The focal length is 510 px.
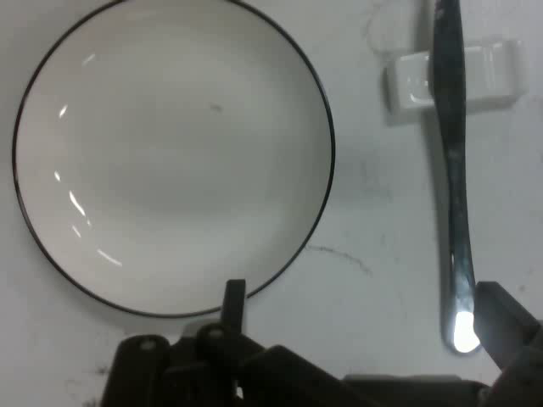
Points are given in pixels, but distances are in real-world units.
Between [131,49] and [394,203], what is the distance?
17.5 centimetres

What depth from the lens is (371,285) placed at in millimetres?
293

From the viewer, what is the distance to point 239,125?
29.8 cm

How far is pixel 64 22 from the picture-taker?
307 mm

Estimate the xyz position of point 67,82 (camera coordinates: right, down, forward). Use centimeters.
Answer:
(-11.4, -6.7, 28.9)

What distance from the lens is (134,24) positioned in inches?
11.51

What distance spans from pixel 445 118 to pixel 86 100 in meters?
0.20

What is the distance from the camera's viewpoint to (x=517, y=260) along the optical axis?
0.29m

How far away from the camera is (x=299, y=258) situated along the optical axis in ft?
0.97

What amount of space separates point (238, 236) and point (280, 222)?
0.084ft

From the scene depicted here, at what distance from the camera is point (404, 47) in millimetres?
295

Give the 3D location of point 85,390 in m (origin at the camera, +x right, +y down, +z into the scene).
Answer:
(-0.109, 0.110, 0.303)

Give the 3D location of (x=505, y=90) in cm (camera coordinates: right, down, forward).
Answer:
(12.4, -6.0, 27.7)

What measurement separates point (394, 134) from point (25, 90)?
8.63 inches

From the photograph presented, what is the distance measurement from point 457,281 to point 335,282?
0.07 meters

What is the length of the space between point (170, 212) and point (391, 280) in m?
0.13

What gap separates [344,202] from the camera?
29.5cm

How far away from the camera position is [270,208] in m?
0.30
